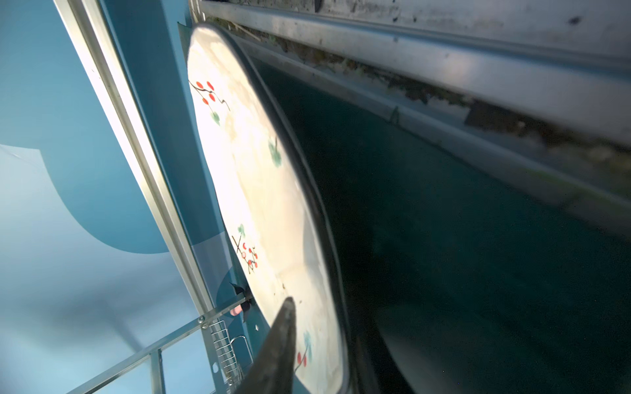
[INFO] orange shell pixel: Not in view.
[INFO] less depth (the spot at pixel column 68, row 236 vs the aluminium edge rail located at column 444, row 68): The aluminium edge rail located at column 444, row 68.
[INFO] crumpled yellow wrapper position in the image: Not in the image.
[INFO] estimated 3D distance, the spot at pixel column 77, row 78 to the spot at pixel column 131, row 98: 5.8 cm.
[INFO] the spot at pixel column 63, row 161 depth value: 27.9 cm.
